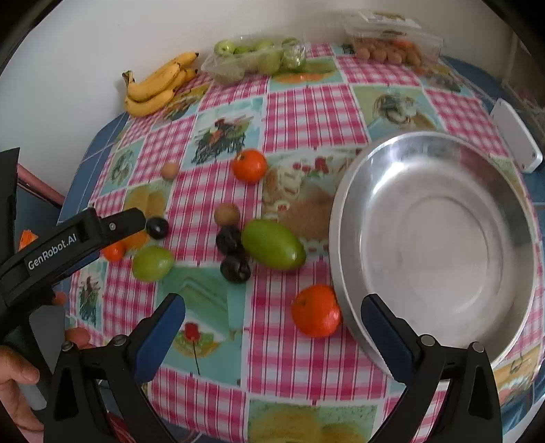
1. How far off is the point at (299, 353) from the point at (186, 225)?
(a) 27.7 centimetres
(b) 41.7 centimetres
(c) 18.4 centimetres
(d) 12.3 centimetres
(c) 18.4 centimetres
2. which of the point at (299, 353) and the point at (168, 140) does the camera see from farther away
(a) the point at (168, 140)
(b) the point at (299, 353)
(a) the point at (168, 140)
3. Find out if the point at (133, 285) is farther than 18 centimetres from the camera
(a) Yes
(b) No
(a) Yes
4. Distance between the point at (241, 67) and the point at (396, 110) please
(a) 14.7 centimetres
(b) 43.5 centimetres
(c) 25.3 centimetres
(c) 25.3 centimetres
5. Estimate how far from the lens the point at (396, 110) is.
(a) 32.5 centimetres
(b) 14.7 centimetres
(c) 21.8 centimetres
(c) 21.8 centimetres
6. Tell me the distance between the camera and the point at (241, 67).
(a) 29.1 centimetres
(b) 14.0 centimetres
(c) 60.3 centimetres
(a) 29.1 centimetres
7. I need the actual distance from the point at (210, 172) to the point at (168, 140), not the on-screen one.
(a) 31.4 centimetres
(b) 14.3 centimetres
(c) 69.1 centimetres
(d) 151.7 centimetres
(b) 14.3 centimetres
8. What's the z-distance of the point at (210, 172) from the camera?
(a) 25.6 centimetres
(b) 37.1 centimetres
(a) 25.6 centimetres
